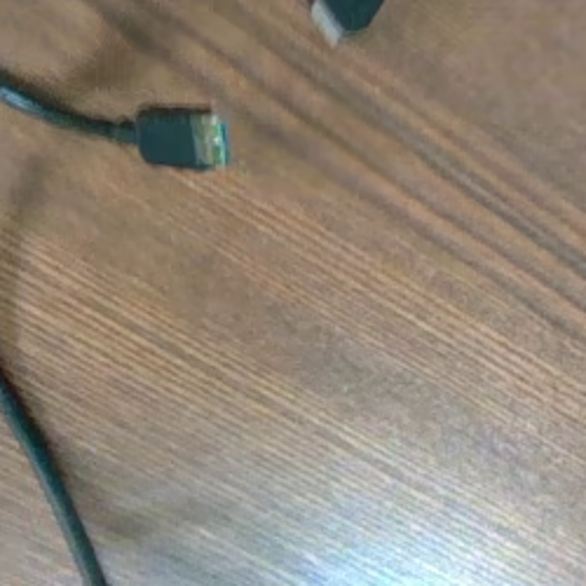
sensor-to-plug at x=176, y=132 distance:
20 centimetres
